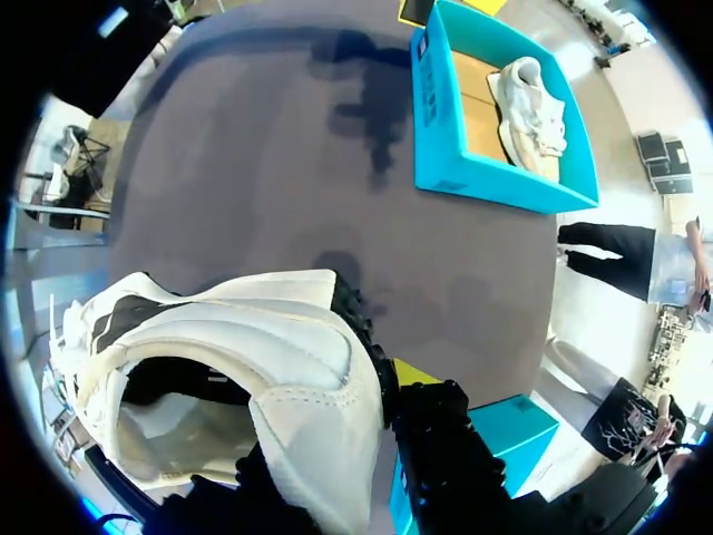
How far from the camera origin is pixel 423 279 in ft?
1.146

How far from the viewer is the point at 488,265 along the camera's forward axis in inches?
14.32

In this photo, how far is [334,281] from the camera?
0.391 feet

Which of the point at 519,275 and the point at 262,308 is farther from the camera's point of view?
the point at 519,275

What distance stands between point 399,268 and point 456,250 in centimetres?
9.7

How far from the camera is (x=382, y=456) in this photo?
0.375 meters

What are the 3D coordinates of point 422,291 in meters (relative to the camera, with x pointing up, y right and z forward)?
(-0.026, 0.077, 0.351)

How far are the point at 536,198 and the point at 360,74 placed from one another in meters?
0.364

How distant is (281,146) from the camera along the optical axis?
0.301 meters

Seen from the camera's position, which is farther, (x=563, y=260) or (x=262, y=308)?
(x=563, y=260)

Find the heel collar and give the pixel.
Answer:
[279, 379]

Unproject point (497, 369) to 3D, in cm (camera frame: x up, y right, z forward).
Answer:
(-18.9, 24.8, 39.0)

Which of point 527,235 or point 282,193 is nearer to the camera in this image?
point 282,193

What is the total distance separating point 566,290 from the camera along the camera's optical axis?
135.2 cm

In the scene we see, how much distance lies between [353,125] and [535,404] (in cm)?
64.6

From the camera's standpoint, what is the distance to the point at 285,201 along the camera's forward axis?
1.019ft

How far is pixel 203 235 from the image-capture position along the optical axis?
0.294 m

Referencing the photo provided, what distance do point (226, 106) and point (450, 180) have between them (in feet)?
1.307
